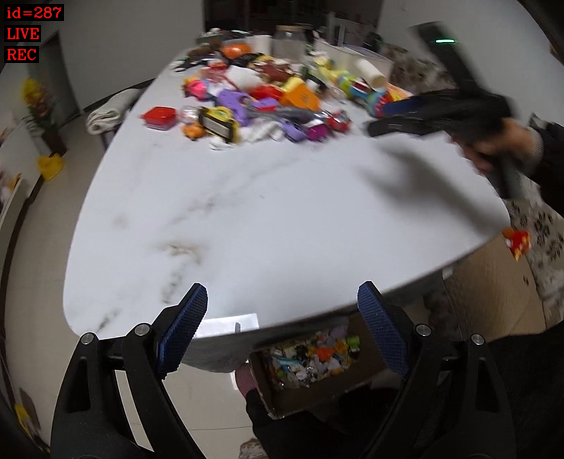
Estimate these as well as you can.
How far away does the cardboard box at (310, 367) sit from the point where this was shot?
About 0.65 m.
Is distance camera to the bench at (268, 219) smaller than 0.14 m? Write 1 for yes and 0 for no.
0
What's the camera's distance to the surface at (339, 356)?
About 0.67 m.
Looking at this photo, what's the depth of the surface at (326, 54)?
About 0.42 m.
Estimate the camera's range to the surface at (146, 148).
About 0.29 m.
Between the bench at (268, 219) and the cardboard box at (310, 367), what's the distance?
About 0.66 m.
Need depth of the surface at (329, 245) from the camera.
About 0.21 m.
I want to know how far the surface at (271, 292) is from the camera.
About 0.18 m.
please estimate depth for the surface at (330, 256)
About 0.20 m.
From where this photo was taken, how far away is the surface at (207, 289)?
About 0.18 m.
